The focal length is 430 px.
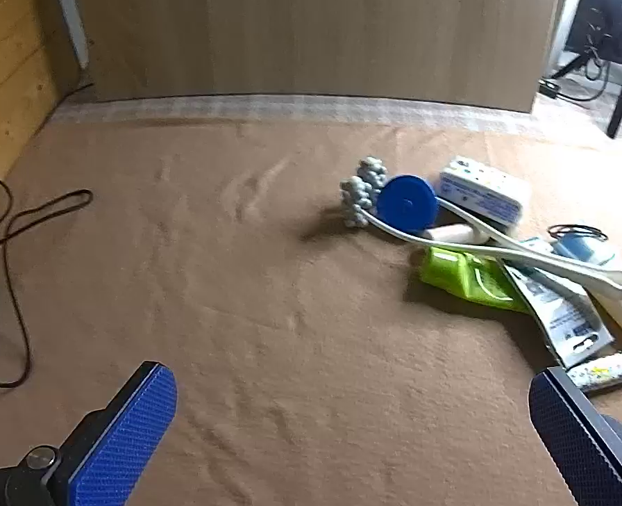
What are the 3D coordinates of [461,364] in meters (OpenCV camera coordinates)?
(0.106, 0.081, 0.288)

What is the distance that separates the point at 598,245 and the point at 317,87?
1.143ft

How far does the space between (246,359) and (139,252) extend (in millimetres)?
142

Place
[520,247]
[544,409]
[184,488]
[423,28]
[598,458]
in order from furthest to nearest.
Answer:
[423,28], [520,247], [184,488], [544,409], [598,458]

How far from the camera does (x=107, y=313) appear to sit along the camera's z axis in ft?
1.062

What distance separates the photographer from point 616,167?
406 millimetres

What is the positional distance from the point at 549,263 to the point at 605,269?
4.8cm

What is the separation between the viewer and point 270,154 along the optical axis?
0.422 m

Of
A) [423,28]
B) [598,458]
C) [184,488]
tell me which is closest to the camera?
[598,458]

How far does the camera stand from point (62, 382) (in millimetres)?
289

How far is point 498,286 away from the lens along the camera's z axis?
30.5 centimetres

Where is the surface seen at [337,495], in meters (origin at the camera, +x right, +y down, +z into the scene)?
(0.014, 0.152, 0.240)

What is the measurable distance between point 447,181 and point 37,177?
1.470 ft

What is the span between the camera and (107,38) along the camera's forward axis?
17.61 inches

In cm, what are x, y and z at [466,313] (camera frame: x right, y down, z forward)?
(11.8, 4.7, 31.1)

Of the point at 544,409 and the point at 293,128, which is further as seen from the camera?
the point at 293,128

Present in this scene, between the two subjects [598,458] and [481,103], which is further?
[481,103]

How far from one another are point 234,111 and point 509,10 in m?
0.333

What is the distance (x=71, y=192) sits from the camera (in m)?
0.409

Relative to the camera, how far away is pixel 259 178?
40.4cm

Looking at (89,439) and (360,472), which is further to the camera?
(360,472)

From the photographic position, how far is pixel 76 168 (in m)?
0.431

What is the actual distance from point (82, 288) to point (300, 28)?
1.135ft
